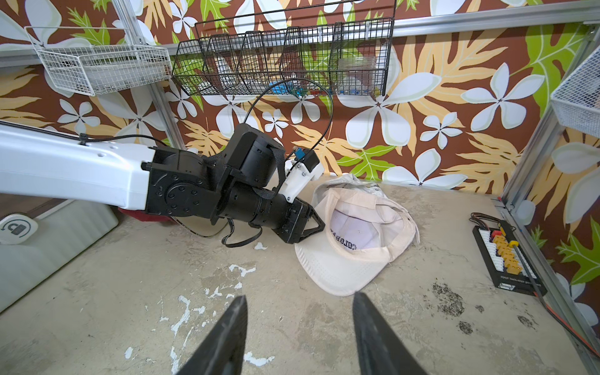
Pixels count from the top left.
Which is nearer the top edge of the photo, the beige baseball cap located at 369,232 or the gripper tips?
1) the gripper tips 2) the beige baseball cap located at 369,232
2
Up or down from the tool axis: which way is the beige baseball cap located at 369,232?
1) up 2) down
2
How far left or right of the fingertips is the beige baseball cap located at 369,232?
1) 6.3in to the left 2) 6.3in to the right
2
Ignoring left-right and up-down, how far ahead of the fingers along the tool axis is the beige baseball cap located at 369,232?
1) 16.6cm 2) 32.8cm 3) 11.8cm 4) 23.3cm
2
